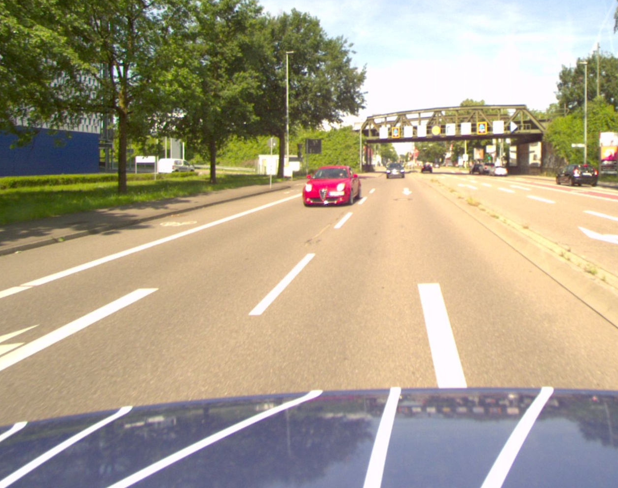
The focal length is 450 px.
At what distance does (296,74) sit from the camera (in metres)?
40.3

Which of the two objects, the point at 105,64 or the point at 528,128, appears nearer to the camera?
the point at 105,64

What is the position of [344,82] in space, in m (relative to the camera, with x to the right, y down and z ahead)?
(3.19, -14.15, 38.12)

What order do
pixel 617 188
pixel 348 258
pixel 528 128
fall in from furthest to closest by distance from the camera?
pixel 528 128, pixel 617 188, pixel 348 258

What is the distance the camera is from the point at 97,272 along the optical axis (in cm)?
819

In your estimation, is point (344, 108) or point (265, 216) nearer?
point (265, 216)

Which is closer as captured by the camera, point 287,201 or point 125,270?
point 125,270

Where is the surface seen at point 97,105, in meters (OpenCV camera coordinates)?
(-9.62, -6.65, 22.63)

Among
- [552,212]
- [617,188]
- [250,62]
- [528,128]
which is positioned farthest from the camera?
[528,128]

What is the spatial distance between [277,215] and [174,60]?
1064 centimetres

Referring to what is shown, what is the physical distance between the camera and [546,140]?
1701 inches

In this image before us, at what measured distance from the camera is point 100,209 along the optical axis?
53.6 feet

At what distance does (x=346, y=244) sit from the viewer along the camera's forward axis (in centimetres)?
927

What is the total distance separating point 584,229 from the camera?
9669mm

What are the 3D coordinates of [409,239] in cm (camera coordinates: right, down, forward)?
(218, -8, 941)

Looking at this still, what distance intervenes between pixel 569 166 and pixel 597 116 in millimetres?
7050

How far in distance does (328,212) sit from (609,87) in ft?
183

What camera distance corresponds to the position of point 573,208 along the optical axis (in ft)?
46.3

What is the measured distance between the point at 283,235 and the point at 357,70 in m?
31.0

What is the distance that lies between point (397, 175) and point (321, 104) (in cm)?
996

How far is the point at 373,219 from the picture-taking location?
12.9m

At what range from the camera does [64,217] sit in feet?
48.1

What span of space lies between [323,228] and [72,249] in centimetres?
527
